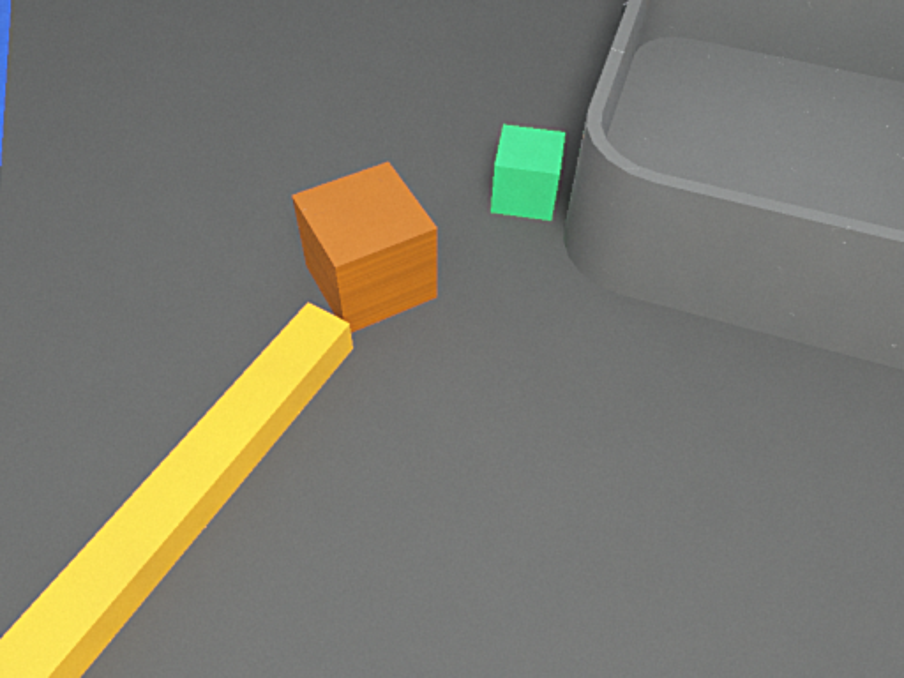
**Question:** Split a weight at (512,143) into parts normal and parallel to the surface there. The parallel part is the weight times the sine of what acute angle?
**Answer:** 0°.

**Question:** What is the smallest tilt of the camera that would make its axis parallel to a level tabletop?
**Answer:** 54°.

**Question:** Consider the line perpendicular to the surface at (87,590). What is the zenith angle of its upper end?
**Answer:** 0°.

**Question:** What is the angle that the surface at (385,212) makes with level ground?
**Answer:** 0°.

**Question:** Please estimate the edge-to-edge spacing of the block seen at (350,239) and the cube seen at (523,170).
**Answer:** 0.060 meters.

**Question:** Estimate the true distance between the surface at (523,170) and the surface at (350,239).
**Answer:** 0.117 meters.

